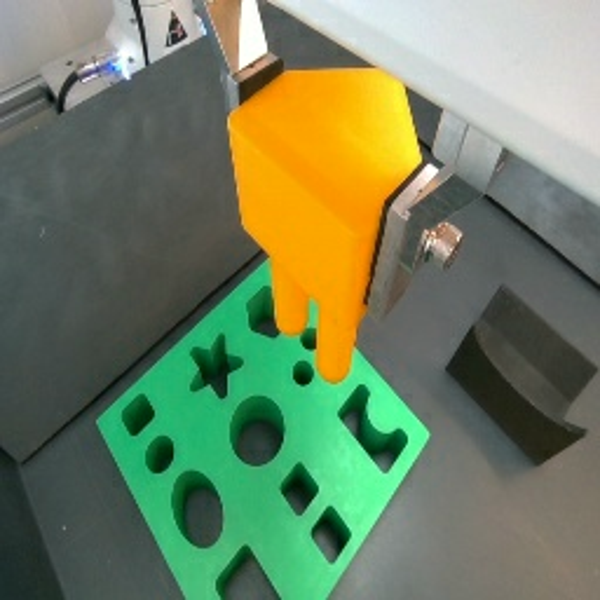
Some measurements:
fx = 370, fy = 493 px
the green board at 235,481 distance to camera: 13.1 inches
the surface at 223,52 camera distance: 5.0 inches
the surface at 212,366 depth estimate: 16.2 inches
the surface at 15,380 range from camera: 14.1 inches
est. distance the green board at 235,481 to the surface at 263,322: 6.5 inches
